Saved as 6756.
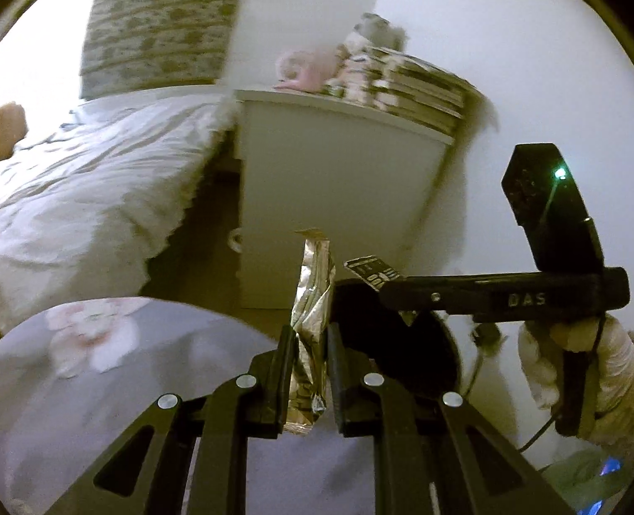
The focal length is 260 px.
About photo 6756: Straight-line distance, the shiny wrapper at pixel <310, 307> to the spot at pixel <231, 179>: 1.77 m.
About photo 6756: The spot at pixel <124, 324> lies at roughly 0.20 m from the camera.
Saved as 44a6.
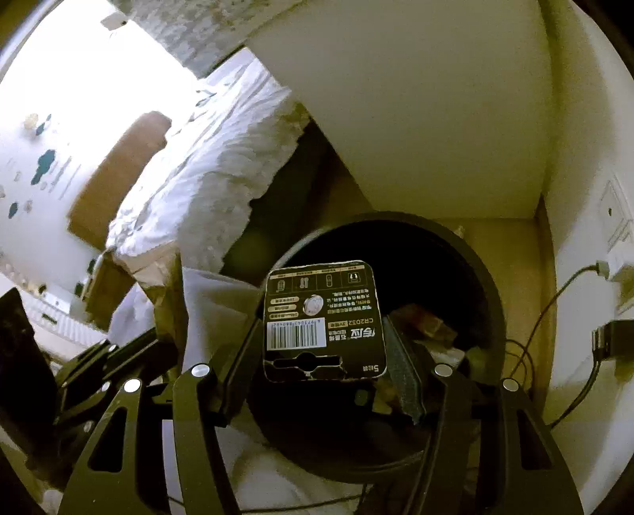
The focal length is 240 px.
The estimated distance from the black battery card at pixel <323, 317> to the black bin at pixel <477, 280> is 0.14 m.
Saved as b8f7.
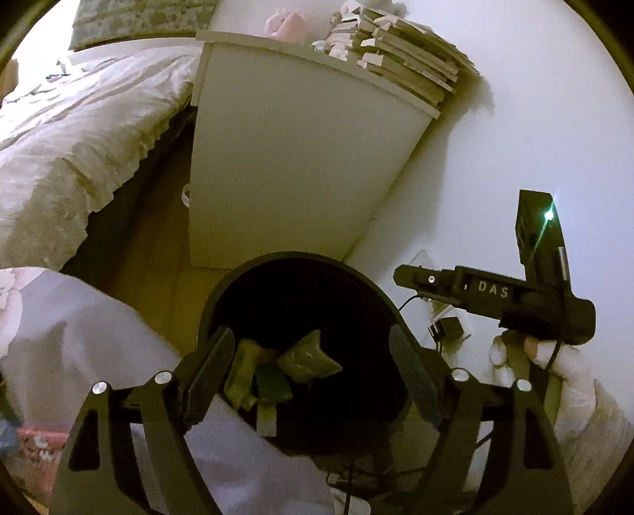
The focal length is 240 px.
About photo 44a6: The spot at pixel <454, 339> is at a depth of 0.33 m.
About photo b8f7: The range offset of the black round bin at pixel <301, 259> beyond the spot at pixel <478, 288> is 0.21 m.
